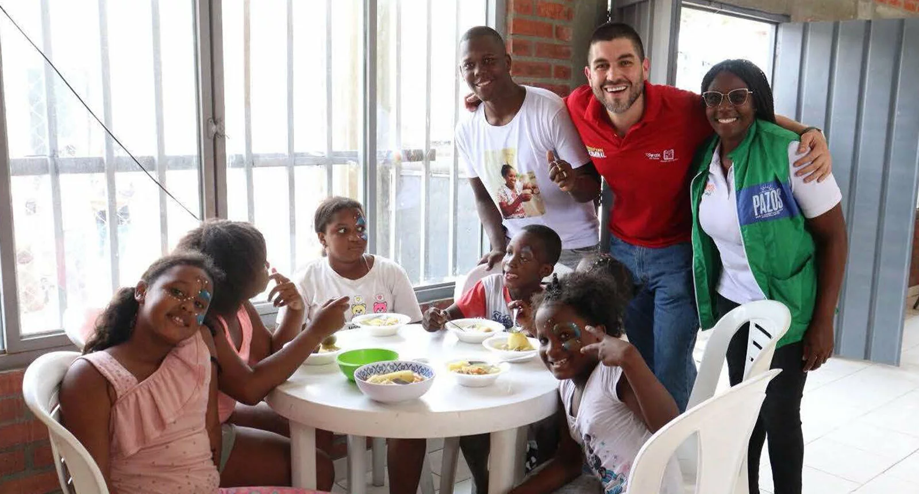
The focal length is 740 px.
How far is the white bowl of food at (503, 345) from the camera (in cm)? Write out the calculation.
Endpoints: (482, 342), (537, 354)
True size ≈ 15.3 cm
Size in the image = √((537 - 482)² + (354 - 342)²) = 56 px
Depth = focal length × true size / size in the image = 740 × 15.3 / 56 = 202.2 cm
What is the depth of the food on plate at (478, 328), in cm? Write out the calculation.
Endpoints: (463, 327), (493, 330)
True size ≈ 9.1 cm
Size in the image = √((493 - 463)² + (330 - 327)²) = 30 px
Depth = focal length × true size / size in the image = 740 × 9.1 / 30 = 224.5 cm
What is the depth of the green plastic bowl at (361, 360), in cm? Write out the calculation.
Endpoints: (347, 378), (396, 352)
True size ≈ 14.5 cm
Size in the image = √((396 - 347)² + (378 - 352)²) = 55 px
Depth = focal length × true size / size in the image = 740 × 14.5 / 55 = 195.1 cm
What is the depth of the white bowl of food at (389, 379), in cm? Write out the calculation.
Endpoints: (354, 380), (435, 376)
True size ≈ 18.1 cm
Size in the image = √((435 - 354)² + (380 - 376)²) = 81 px
Depth = focal length × true size / size in the image = 740 × 18.1 / 81 = 165.4 cm
